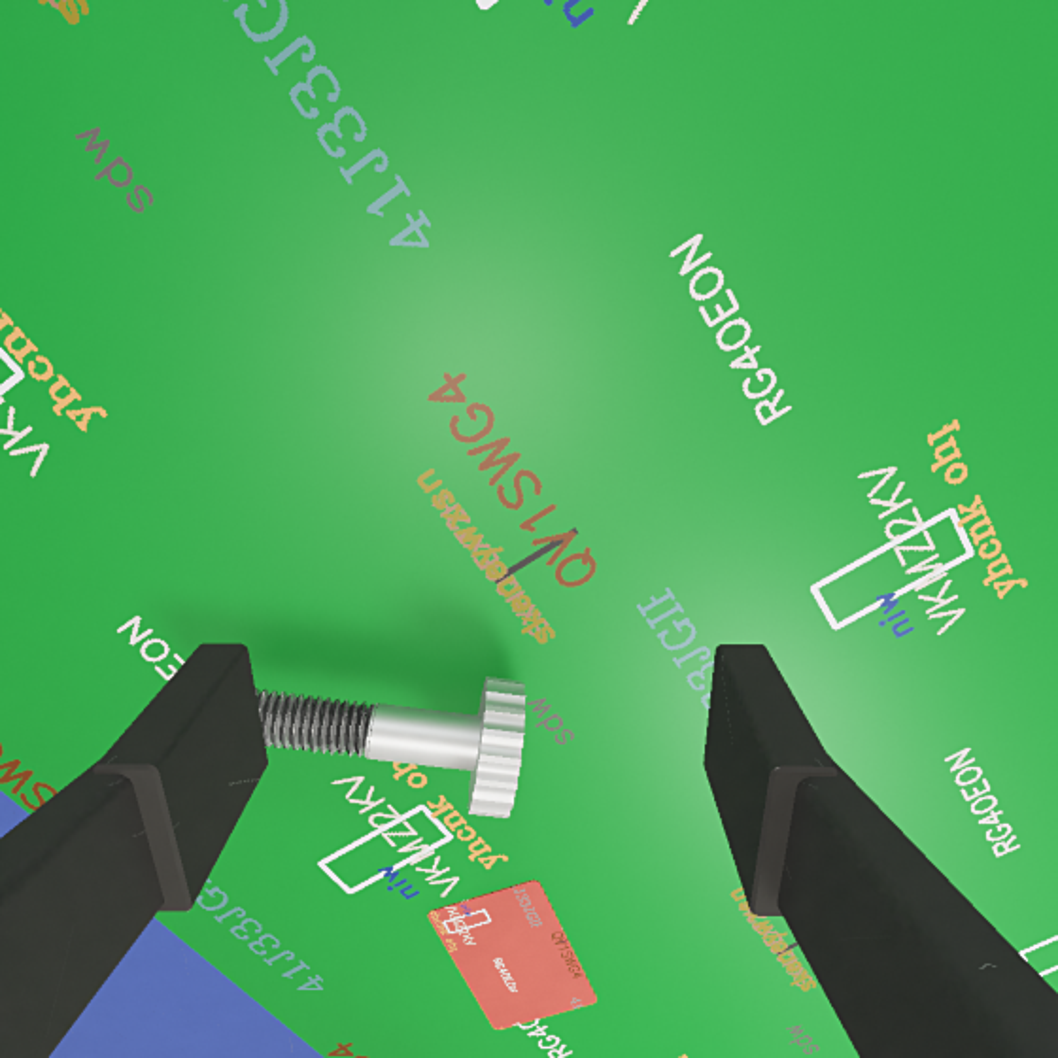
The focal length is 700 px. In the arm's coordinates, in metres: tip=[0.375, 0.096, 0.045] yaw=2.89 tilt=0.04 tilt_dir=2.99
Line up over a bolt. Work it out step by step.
Bolt: at (412, 735)
Going straight down, the gripper lands at: (495, 482)
Offset right in the picture: about -0.031 m
Offset up in the picture: about -0.082 m
Picture right, in the arm's axes = (cos(yaw), sin(yaw)) = (cos(2.89), sin(2.89)) = (-0.969, 0.249)
Picture up, in the arm's axes = (-sin(yaw), cos(yaw)) = (-0.249, -0.969)
Move = offset right * picture right + offset up * picture up = -0.031 * (-0.969, 0.249) + (-0.082) * (-0.249, -0.969) = (0.050, 0.072) m
Target = tip + move = (0.375, 0.096) + (0.050, 0.072) = (0.425, 0.168) m
Distance to move = sqrt(0.050^2 + 0.072^2) = 0.088 m
Lined up before the move (within 0.02 m)? 0.088 >= 0.02, so no
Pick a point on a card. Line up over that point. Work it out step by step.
Card: at (514, 955)
Going straight down, the gripper lands at: (495, 482)
Offset right in the picture: about 0.004 m
Offset up in the picture: about -0.231 m
Picture right, in the arm's axes = (cos(yaw), sin(yaw)) = (cos(2.89), sin(2.89)) = (-0.969, 0.249)
Picture up, in the arm's axes = (-sin(yaw), cos(yaw)) = (-0.249, -0.969)
Move = offset right * picture right + offset up * picture up = 0.004 * (-0.969, 0.249) + (-0.231) * (-0.249, -0.969) = (0.054, 0.225) m
Target = tip + move = (0.375, 0.096) + (0.054, 0.225) = (0.429, 0.321) m
Distance to move = sqrt(0.054^2 + 0.225^2) = 0.231 m
Lined up before the move (within 0.02 m)? 0.231 >= 0.02, so no
